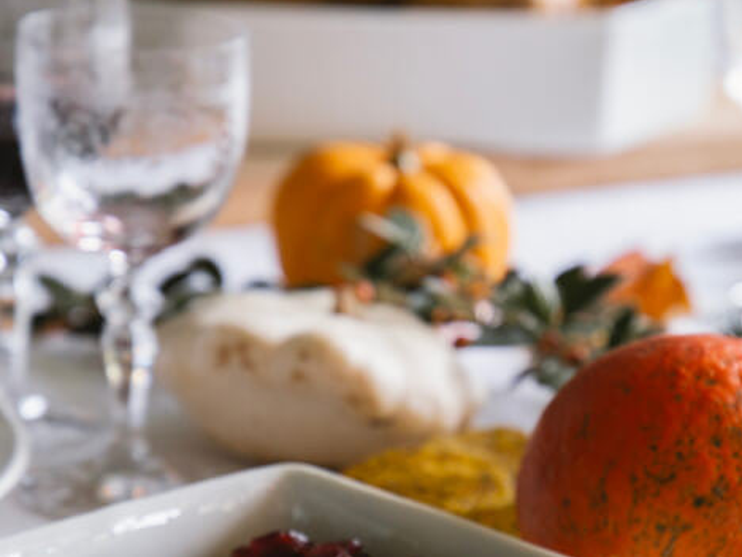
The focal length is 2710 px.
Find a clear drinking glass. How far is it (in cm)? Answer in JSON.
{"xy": [126, 188], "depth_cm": 93.8}
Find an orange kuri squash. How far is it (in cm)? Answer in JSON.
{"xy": [699, 487], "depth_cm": 78.8}
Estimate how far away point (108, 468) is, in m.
0.966
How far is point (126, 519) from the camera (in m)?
0.807
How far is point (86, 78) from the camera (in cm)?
93.9
